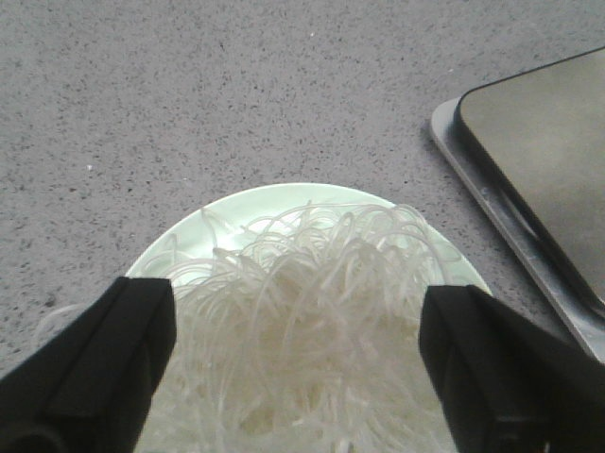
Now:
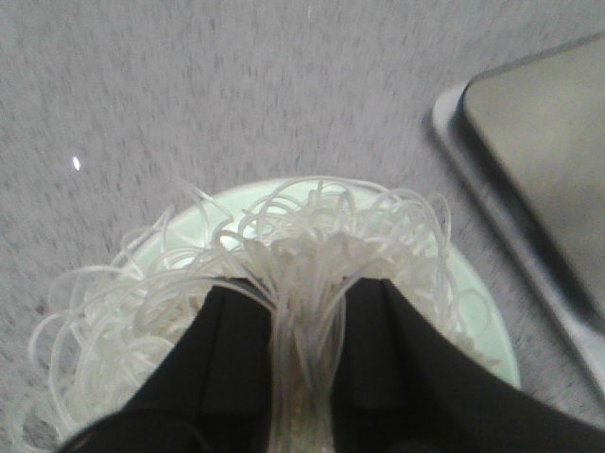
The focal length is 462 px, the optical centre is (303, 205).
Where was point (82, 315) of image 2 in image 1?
hidden
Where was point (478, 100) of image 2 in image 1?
[474, 111]
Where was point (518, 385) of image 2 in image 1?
hidden
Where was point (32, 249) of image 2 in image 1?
[44, 248]
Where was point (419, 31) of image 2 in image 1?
[416, 52]
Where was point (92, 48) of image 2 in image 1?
[107, 66]
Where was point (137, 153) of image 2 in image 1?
[148, 160]
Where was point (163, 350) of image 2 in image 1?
hidden
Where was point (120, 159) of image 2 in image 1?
[132, 165]
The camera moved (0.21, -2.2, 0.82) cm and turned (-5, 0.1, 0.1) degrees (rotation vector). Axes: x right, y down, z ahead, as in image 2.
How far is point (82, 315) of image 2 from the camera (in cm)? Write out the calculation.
In image 1: hidden, so can't triangulate
Depth by eye ≈ 22.8 cm
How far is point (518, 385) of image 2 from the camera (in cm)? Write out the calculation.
In image 1: hidden, so can't triangulate
Depth by eye ≈ 21.4 cm
